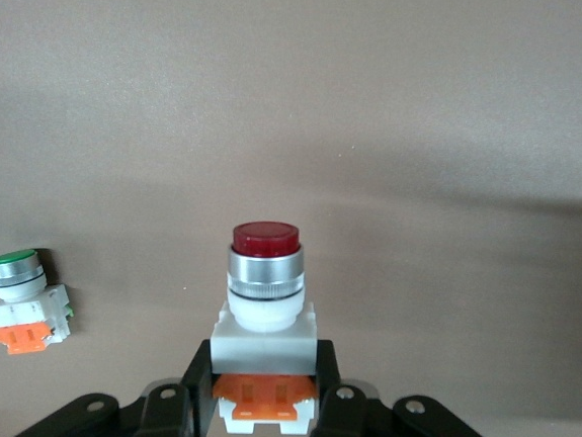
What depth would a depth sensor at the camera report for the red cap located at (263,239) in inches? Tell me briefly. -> 5.2 inches, roughly.
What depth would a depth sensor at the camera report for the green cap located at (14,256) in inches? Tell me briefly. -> 9.7 inches, roughly.
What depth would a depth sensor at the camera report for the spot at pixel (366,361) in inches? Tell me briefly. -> 11.2 inches, roughly.
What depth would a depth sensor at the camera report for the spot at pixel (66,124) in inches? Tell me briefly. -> 9.6 inches, roughly.
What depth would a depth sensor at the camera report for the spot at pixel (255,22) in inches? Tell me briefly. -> 9.2 inches, roughly.
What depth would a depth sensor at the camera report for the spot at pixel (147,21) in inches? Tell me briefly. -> 9.2 inches, roughly.
